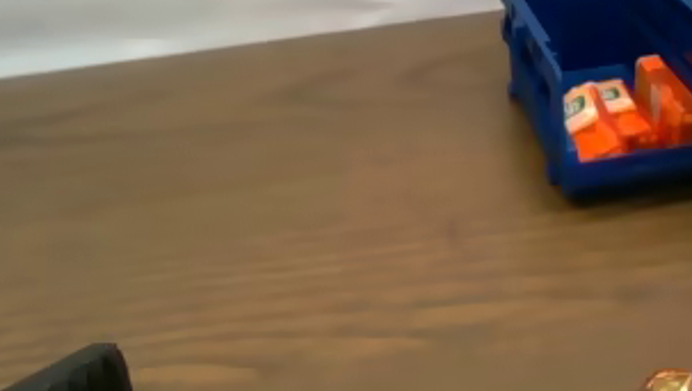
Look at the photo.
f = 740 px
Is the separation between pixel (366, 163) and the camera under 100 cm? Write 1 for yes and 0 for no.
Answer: 1
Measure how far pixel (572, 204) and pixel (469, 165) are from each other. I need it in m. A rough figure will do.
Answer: 0.07
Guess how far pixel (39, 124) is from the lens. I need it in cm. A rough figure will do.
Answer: 56
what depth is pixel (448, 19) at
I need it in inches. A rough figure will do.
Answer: 24
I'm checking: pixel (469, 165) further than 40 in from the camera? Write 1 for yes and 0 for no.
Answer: 0
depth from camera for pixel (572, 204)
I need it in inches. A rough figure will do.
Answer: 15
